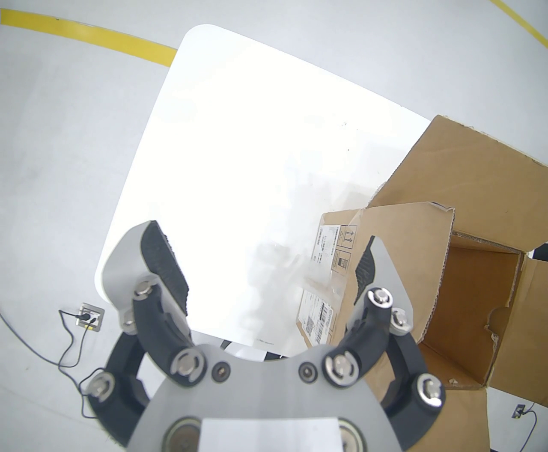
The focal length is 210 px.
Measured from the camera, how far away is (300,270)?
424 millimetres

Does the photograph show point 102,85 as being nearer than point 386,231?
No

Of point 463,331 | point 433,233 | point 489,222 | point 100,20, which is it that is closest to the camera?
point 433,233

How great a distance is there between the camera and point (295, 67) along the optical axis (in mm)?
412

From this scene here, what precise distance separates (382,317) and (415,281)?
136mm

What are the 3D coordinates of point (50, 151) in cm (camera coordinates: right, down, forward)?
(-106.7, -37.5, 93.1)

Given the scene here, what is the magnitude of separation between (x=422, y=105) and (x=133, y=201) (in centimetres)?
148.2

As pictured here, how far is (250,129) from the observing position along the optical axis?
16.04 inches

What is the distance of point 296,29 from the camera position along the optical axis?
1010 millimetres

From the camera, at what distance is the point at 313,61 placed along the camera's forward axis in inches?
40.27

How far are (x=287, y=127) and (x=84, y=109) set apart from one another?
1.156m

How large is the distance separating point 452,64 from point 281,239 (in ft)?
5.399

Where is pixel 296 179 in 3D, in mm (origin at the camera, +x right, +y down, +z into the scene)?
(61, -98, 419)

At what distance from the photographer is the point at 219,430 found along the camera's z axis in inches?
1.74

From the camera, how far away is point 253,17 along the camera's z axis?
38.85 inches

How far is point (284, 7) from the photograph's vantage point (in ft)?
3.282

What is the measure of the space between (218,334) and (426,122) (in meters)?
0.648

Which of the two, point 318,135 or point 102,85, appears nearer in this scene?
point 318,135

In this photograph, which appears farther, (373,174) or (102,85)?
(102,85)

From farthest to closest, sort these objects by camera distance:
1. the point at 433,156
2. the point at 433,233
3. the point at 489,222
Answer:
the point at 489,222 > the point at 433,156 > the point at 433,233

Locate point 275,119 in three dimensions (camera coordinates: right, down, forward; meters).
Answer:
(0.020, -0.219, 0.412)

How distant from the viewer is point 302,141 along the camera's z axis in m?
0.418

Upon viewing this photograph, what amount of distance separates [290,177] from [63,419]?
1687 millimetres
